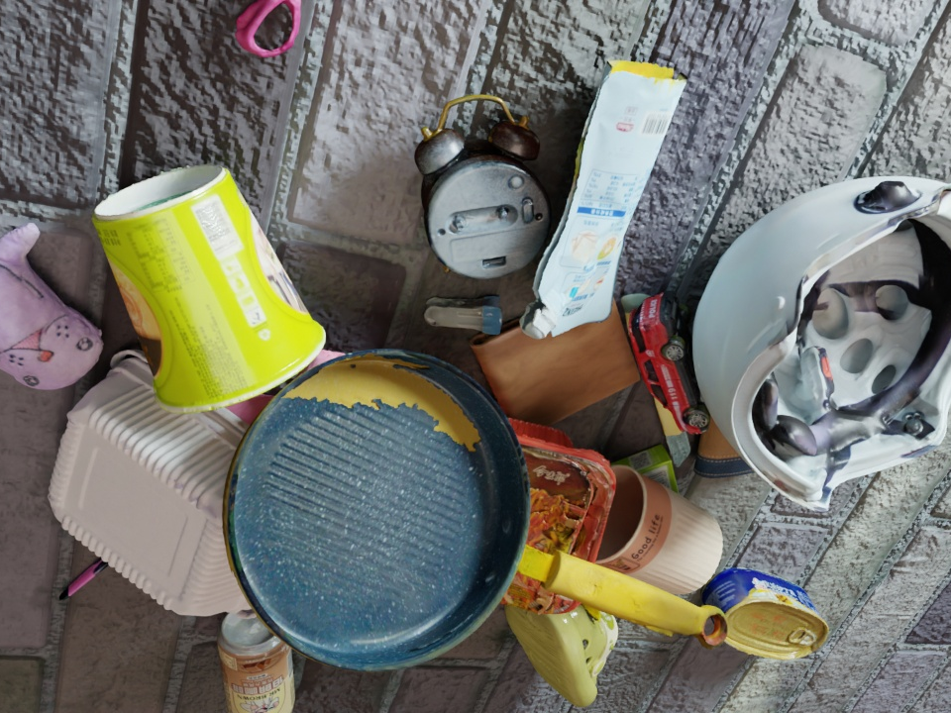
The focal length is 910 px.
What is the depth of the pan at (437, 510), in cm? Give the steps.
Edge pixels: (284, 640), (718, 608)
True span ~ 28.5 cm
Span in the image = sqrt((718 - 284)**2 + (640 - 608)**2) = 435 px
Depth = focal length * true span / span in the image = 910 * 28.5 / 435 = 59.6 cm
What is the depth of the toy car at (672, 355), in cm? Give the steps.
Edge pixels: (651, 295), (685, 432)
True span ~ 11.0 cm
Span in the image = sqrt((685 - 651)**2 + (432 - 295)**2) = 141 px
Depth = focal length * true span / span in the image = 910 * 11.0 / 141 = 71.0 cm
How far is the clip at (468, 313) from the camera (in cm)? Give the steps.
Edge pixels: (423, 315), (502, 315)
True span ~ 5.7 cm
Span in the image = 502 - 423 = 79 px
Depth = focal length * true span / span in the image = 910 * 5.7 / 79 = 65.7 cm
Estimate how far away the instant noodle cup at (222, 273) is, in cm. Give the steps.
Edge pixels: (170, 170), (252, 398)
True span ~ 14.8 cm
Span in the image = sqrt((252 - 170)**2 + (398 - 170)**2) = 242 px
Depth = focal length * true span / span in the image = 910 * 14.8 / 242 = 55.7 cm
